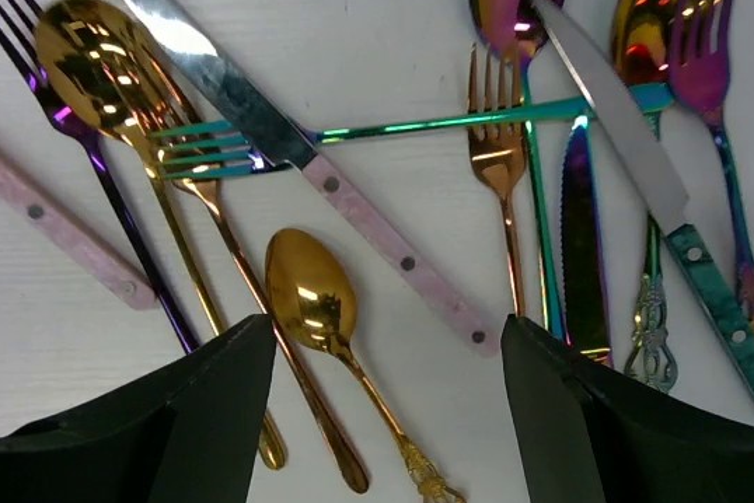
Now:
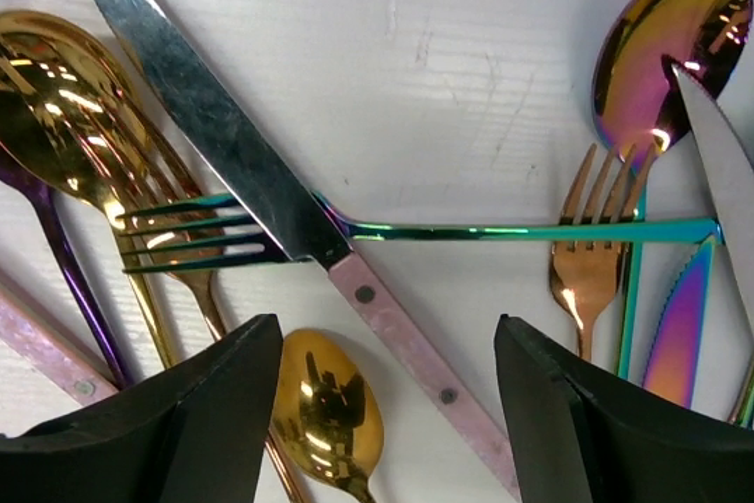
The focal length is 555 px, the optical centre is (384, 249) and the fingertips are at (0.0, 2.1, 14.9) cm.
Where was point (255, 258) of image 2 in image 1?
[248, 168]
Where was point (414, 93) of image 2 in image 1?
[346, 32]
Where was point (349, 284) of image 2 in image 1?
[318, 178]
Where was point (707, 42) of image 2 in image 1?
out of view
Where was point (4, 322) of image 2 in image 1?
[67, 237]
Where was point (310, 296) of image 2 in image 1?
[291, 195]
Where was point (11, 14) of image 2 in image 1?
out of view
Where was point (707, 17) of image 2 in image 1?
out of view
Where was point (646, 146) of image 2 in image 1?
[516, 43]
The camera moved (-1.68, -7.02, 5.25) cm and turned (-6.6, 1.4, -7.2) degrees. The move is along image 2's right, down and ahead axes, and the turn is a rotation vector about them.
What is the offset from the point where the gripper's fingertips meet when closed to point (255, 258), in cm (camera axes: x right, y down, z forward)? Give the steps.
Same point in image 1: (248, 168)
Lens distortion: small
With the camera's turn undone = (248, 168) rotated by (6.6, -1.4, 7.2) degrees = (246, 83)
Disparity in y = 83 - 258 = -175 px
Pixels from centre = 83 - 249 = -166 px
Depth = (focal length * move down - pixels from centre * move ahead) / disparity = (555 * (-7.02) - (-166) * 5.25) / (-175) = (-3896.1 - (-871.5)) / (-175) = -3024.6 / (-175) = 17.3 cm
Right of the camera = (x - centre x) * depth / focal length = (255 - 384) * 17.3 / 555 = -4.0 cm
Down from the camera = (y - centre y) * depth / focal length = (258 - 249) * 17.3 / 555 = 0.3 cm
Offset = (right, down, depth) - fingertips = (-4.0, 0.3, 17.3) - (0.0, 2.1, 14.9) = (-4.0, -1.8, 2.4) cm
Between the fingers? no
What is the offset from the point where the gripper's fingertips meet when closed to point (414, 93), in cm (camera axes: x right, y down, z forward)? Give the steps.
Same point in image 1: (346, 32)
Lens distortion: small
With the camera's turn undone = (346, 32) rotated by (6.6, -1.4, 7.2) degrees = (363, -50)
Disparity in y = -50 - 93 = -143 px
Pixels from centre = -50 - 249 = -299 px
Depth = (focal length * move down - pixels from centre * move ahead) / disparity = (555 * (-7.02) - (-299) * 5.25) / (-143) = (-3896.1 - (-1569.75)) / (-143) = -2326.35 / (-143) = 16.3 cm
Right of the camera = (x - centre x) * depth / focal length = (414 - 384) * 16.3 / 555 = 0.9 cm
Down from the camera = (y - centre y) * depth / focal length = (93 - 249) * 16.3 / 555 = -4.6 cm
Offset = (right, down, depth) - fingertips = (0.9, -4.6, 16.3) - (0.0, 2.1, 14.9) = (0.9, -6.7, 1.4) cm
Between the fingers? no
